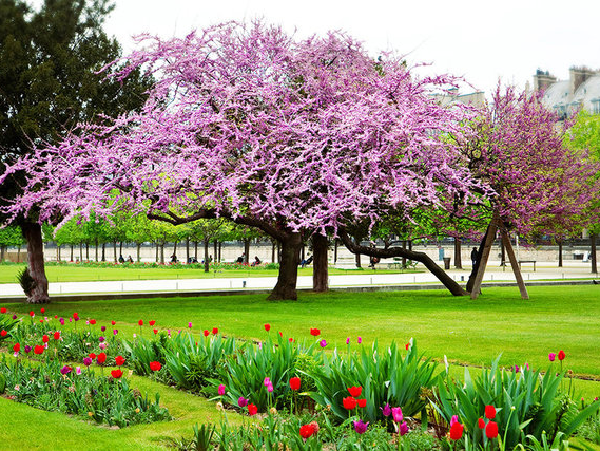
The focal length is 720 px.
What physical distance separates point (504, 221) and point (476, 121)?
3384 mm

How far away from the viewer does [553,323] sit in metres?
16.0

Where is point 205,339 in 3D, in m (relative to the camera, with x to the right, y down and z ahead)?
(-1.22, 1.47, 9.31)

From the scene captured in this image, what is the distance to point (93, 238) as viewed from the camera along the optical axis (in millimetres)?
75306

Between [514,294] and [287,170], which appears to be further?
[514,294]

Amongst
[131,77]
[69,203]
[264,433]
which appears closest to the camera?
[264,433]

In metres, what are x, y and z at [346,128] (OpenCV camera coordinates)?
(1.30, -2.73, 20.27)

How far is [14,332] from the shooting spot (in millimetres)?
11989

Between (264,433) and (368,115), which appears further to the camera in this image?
(368,115)

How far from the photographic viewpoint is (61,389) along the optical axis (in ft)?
26.1

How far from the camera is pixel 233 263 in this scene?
63932 mm

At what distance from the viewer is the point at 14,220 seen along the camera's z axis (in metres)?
22.8

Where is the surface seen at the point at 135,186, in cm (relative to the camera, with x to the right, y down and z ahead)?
(-462, -110, 2033)

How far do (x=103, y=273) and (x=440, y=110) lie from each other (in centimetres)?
3634

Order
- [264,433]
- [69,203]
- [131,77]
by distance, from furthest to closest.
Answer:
[131,77] → [69,203] → [264,433]

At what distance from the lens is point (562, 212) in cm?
2363

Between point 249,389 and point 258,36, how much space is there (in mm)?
17320

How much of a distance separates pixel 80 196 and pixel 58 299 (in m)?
4.71

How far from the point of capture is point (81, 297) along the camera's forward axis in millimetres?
24527

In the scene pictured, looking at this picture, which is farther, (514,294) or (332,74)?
(514,294)

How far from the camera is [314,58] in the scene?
76.4 feet

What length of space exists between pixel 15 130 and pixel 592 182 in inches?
1116

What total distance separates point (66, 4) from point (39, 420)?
715 inches
